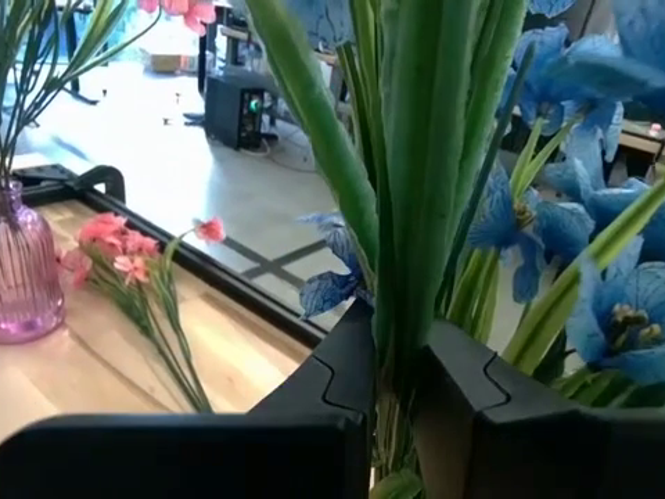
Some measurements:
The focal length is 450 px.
The scene depth at the spot at pixel (71, 99) is 409 cm.
In the real scene, the spot at pixel (175, 150) and the spot at pixel (71, 99) are separated by 151 cm, point to point.
The spot at pixel (11, 154) and the spot at pixel (175, 150) differ in depth, and the closer of them is the spot at pixel (11, 154).
